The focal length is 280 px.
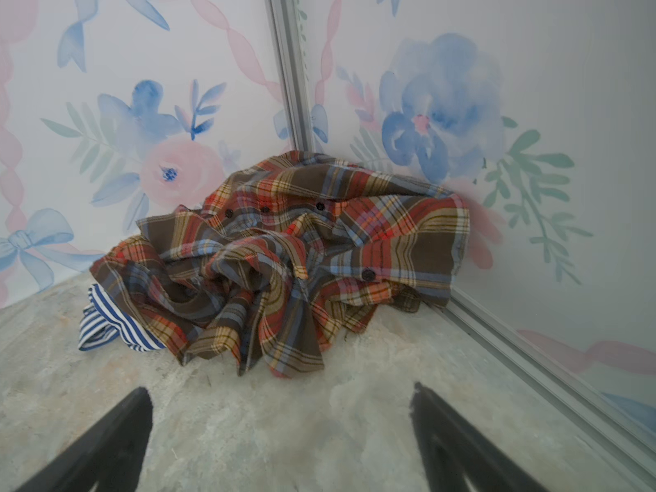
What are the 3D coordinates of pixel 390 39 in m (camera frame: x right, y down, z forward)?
(0.064, -0.208, 0.310)

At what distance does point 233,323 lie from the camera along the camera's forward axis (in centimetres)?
26.1

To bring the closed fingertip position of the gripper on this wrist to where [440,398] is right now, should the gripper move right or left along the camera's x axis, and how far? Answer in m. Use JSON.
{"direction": "right", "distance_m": 0.049}

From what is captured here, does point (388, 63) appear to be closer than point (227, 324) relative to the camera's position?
No

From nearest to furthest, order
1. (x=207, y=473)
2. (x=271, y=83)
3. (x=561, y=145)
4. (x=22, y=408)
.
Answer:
(x=207, y=473)
(x=561, y=145)
(x=22, y=408)
(x=271, y=83)

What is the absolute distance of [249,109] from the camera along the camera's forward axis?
1.571 feet

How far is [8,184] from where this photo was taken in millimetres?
333

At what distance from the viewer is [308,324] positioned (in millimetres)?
251

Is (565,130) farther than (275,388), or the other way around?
(275,388)

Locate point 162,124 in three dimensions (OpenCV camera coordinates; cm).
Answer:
(-27.2, -18.7, 41.4)

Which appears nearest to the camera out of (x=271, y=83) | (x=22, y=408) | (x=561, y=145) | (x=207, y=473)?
(x=207, y=473)

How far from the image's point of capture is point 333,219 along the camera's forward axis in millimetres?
381

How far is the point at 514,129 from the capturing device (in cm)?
25.2

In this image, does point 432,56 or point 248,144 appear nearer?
point 432,56

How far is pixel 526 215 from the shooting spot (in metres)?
0.27

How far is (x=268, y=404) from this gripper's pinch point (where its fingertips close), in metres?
0.18

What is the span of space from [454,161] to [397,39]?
5.26 inches

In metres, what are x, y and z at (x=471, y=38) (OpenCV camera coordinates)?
(0.115, -0.161, 0.250)

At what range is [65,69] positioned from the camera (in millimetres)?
320

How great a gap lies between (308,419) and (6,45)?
53.6cm

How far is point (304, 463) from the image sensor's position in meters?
0.22

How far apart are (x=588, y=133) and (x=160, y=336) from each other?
14.59 inches

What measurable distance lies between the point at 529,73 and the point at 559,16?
0.102 feet

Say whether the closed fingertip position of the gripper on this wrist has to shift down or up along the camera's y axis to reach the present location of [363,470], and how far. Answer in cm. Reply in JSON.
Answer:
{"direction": "down", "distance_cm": 10.6}

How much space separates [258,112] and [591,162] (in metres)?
0.45

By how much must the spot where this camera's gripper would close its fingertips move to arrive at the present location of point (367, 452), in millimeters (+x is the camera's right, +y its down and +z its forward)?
(45, 99, 127)

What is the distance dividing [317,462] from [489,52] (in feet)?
1.09
